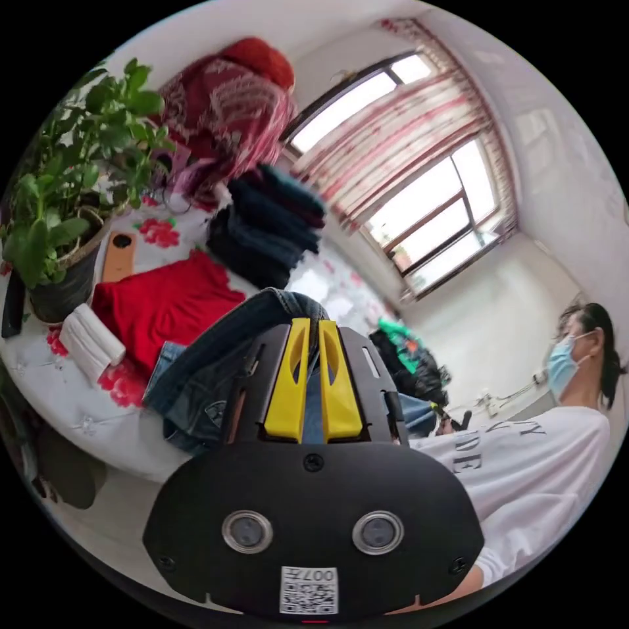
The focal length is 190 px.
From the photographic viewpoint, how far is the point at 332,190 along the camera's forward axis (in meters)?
1.562

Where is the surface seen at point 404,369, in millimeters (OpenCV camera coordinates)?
(578, 350, 1074)

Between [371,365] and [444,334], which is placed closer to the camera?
[371,365]

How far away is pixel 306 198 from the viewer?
583 mm

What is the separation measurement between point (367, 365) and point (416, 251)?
2.995 metres

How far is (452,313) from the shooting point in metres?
2.254

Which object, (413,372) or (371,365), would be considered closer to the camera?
(371,365)

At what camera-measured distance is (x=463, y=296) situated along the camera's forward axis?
2.166 meters

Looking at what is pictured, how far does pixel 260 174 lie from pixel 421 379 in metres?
1.307

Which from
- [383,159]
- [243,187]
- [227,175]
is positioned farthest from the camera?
[383,159]

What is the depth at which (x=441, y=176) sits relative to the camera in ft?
5.262

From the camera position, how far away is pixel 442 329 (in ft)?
7.589

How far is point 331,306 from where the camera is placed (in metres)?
1.104

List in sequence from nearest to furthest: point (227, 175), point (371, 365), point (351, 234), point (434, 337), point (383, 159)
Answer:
point (371, 365) < point (227, 175) < point (383, 159) < point (351, 234) < point (434, 337)

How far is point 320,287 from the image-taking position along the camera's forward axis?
45.33 inches

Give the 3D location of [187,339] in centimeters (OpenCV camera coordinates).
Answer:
(-28.6, 5.5, 35.7)

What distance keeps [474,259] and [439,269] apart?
60.6cm

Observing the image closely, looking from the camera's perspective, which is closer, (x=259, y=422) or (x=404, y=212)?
(x=259, y=422)

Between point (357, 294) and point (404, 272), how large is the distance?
59.31 inches

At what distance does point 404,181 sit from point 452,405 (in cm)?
278.1

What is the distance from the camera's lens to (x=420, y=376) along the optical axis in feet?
3.328

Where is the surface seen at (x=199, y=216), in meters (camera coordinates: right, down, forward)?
(-0.474, -0.405, 0.616)

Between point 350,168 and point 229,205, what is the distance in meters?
1.387
